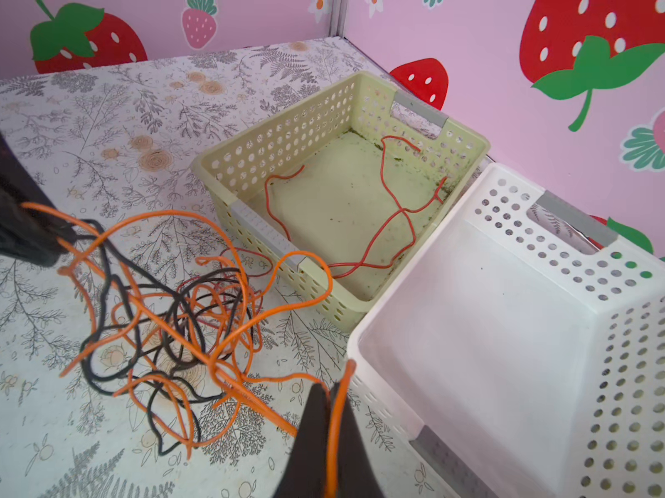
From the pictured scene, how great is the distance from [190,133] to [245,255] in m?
0.215

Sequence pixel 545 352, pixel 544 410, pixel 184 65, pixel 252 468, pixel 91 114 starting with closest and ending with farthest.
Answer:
pixel 252 468
pixel 544 410
pixel 545 352
pixel 91 114
pixel 184 65

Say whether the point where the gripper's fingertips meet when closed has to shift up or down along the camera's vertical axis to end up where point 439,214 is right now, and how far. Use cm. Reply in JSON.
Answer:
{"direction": "up", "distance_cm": 8.0}

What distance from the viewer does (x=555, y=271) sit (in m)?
0.347

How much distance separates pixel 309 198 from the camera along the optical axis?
14.28 inches

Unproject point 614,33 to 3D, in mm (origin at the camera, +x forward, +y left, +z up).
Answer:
(342, -347, 249)

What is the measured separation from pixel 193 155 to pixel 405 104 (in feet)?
0.980

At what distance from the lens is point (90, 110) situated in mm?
390

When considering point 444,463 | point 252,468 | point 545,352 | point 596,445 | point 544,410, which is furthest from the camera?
point 545,352

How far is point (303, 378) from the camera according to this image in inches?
9.93

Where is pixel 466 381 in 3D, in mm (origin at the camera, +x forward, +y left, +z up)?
(273, -128, -119)

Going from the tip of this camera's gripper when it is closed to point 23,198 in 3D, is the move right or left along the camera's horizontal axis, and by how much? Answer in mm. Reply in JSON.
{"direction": "left", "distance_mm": 109}

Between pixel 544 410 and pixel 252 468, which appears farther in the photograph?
pixel 544 410

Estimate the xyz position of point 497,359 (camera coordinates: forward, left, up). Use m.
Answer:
(0.289, -0.168, -0.105)

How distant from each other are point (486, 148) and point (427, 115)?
8.7cm

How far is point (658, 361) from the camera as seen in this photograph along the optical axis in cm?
24.3

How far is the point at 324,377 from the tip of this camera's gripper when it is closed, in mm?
172

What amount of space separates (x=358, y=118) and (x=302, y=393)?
1.226 ft

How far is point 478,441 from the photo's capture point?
0.247 metres

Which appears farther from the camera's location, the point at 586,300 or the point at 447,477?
the point at 586,300

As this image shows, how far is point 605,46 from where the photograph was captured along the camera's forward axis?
351 mm

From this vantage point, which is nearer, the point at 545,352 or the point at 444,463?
the point at 444,463

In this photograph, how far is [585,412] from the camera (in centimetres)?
26.6

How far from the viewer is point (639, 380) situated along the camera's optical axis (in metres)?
0.245

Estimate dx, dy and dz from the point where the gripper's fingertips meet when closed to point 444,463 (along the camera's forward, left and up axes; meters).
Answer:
(0.068, -0.066, -0.067)

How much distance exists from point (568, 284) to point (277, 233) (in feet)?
1.164

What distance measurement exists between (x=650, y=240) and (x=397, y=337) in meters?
0.391
